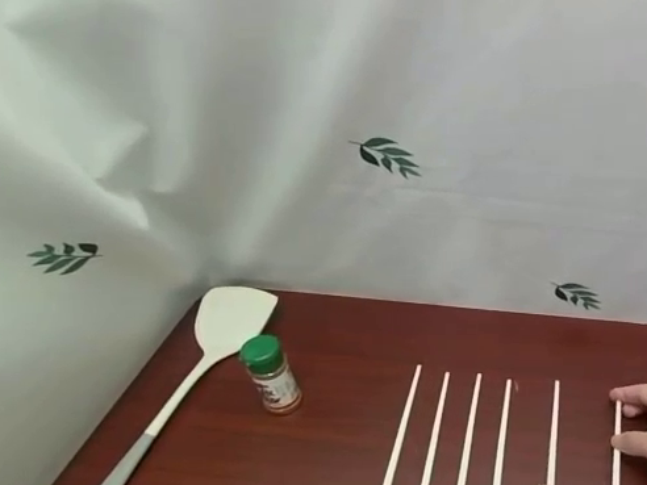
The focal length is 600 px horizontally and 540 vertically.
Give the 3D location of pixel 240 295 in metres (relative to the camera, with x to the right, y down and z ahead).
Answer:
(-0.092, 0.070, 0.761)

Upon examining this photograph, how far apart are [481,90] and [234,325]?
0.412 metres

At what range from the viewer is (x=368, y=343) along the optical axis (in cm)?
71.4

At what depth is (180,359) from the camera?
0.728 meters

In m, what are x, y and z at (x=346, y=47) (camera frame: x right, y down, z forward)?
(0.019, -0.170, 0.497)

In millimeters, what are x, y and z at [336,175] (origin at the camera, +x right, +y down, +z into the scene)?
(14, -73, 613)

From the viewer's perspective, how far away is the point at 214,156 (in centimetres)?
62.3

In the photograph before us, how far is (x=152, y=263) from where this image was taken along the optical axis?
68.1 centimetres

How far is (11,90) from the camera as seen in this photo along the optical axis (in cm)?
53.2

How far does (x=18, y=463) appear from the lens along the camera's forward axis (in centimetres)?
60.4

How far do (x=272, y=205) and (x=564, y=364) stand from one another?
36.6cm

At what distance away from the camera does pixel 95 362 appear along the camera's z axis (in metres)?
0.660

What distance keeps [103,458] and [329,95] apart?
435 millimetres

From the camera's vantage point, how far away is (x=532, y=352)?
0.645 meters

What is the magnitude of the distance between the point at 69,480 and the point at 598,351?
54.1 cm

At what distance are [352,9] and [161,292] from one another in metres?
0.398

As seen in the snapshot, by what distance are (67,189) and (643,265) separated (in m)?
0.537

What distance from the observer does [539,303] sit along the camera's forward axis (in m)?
0.670
